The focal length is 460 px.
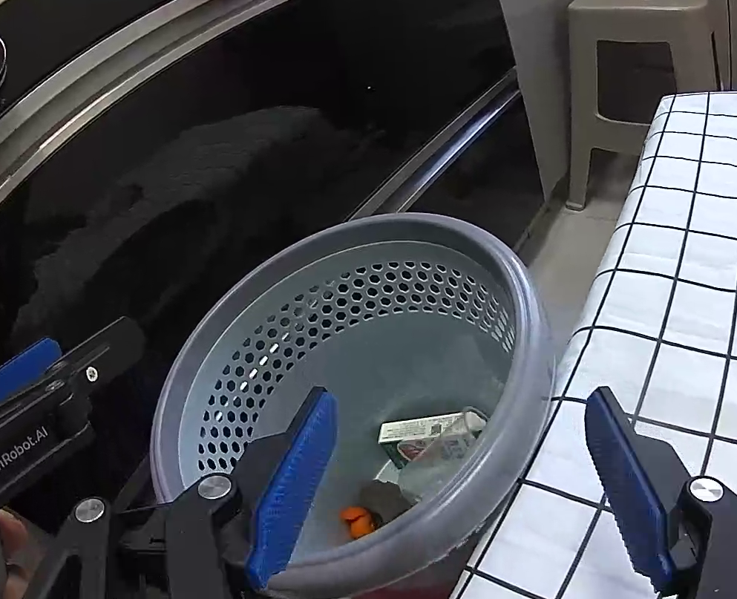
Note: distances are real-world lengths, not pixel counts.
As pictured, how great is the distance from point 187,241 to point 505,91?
1.837 ft

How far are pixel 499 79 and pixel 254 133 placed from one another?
1.467ft

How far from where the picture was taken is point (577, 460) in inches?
7.06

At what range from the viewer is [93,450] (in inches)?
13.65

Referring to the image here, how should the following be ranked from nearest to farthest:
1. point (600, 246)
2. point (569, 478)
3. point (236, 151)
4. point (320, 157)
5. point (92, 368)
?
point (92, 368)
point (569, 478)
point (236, 151)
point (320, 157)
point (600, 246)

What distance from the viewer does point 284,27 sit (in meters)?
0.380

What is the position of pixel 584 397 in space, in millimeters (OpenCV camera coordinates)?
(103, 48, 199)

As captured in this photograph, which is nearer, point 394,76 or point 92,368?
point 92,368

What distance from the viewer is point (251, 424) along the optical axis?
1.197 feet

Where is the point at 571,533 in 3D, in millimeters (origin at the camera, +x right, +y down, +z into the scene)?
(79, 99, 158)

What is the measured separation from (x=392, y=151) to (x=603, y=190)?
67.1 cm

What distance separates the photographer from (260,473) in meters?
0.087

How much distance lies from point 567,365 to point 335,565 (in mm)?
151

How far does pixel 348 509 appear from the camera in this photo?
43.1 cm

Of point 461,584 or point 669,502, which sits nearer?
point 669,502

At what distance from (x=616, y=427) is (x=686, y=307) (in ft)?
0.543

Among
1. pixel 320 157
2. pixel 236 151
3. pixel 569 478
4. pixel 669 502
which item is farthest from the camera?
pixel 320 157

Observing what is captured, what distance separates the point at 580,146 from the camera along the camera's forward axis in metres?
0.847

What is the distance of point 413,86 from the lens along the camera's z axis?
52.4 centimetres

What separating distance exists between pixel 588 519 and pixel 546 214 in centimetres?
91.0

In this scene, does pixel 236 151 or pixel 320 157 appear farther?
pixel 320 157

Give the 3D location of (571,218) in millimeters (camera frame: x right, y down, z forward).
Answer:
(446, -182, 932)

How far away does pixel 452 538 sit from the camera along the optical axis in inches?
6.62
